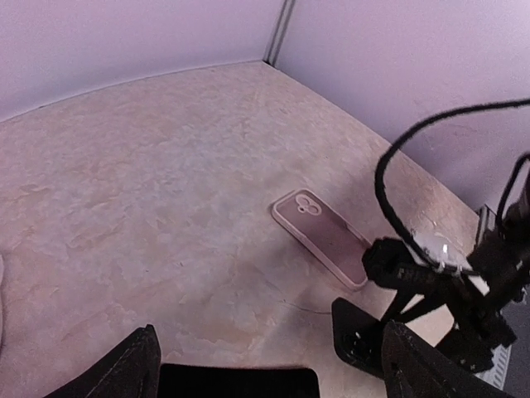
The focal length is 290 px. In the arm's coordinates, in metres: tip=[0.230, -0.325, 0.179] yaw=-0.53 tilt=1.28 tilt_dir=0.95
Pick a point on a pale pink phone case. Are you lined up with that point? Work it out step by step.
Pale pink phone case: at (304, 215)
Going straight down, the gripper lands: below the image
Offset right in the image ≈ 0.098 m
Offset up in the image ≈ 0.234 m
Image right, in the arm's axes = (cos(yaw), sin(yaw)) = (cos(-0.53), sin(-0.53)) = (0.863, -0.506)
Image up, in the arm's axes = (-sin(yaw), cos(yaw)) = (0.506, 0.863)
Move = offset right × image right + offset up × image up = 0.098 × (0.863, -0.506) + 0.234 × (0.506, 0.863) = (0.203, 0.152) m
New position = tip + move = (0.230, -0.325) + (0.203, 0.152) = (0.433, -0.173) m
Distance to move = √(0.203² + 0.152²) = 0.254 m
Lined up (within 0.02 m)? 0.254 ≥ 0.02, so no
